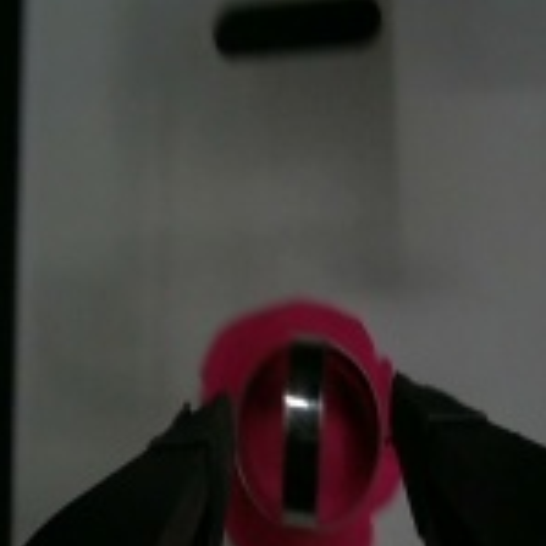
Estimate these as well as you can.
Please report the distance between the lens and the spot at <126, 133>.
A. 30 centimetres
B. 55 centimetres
A
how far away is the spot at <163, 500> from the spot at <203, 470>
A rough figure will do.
2 centimetres
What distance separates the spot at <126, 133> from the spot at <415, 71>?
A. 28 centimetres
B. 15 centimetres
B
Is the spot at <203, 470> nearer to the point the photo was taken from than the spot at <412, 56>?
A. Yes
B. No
A
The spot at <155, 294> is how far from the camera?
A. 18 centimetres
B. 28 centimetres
B
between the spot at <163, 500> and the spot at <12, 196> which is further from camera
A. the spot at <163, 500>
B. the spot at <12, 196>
B
